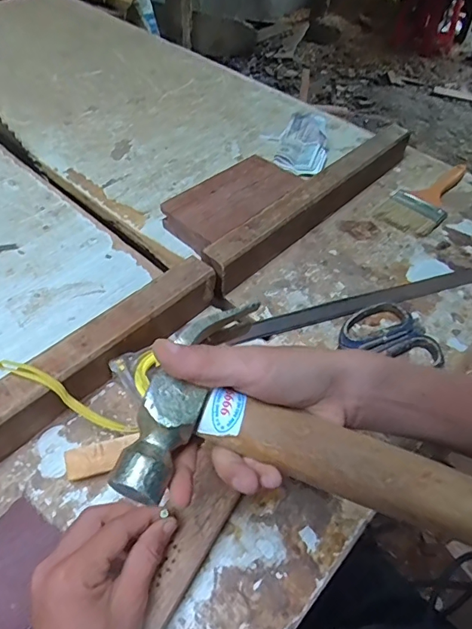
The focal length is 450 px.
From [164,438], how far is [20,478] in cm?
19.3

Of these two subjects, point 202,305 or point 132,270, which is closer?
point 202,305

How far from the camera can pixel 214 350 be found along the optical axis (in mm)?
226

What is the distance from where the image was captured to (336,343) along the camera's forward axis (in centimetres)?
43.7

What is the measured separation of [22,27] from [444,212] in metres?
0.954

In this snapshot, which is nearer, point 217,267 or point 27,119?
point 217,267

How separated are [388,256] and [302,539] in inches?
13.25

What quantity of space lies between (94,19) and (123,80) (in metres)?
0.356

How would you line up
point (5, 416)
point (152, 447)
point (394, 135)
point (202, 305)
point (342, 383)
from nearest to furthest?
1. point (152, 447)
2. point (342, 383)
3. point (5, 416)
4. point (202, 305)
5. point (394, 135)

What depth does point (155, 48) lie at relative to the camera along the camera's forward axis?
37.33 inches

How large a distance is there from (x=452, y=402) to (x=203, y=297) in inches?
9.69

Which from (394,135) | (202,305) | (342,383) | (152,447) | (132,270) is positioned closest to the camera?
(152,447)

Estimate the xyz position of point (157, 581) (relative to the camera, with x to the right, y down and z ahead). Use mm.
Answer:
(-50, 169, 284)

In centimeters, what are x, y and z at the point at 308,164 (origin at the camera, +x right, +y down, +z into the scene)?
(10.3, -21.2, 63.3)

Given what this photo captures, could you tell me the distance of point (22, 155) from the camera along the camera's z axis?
0.634 m

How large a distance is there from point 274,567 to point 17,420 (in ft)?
0.710

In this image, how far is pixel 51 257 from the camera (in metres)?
0.504

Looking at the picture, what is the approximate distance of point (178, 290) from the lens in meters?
0.414

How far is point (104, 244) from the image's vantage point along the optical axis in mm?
522

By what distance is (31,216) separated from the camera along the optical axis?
545 mm

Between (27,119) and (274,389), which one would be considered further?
(27,119)

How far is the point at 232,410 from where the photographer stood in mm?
234

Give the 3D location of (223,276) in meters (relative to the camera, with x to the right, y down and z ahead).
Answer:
(-0.012, -0.038, 0.454)
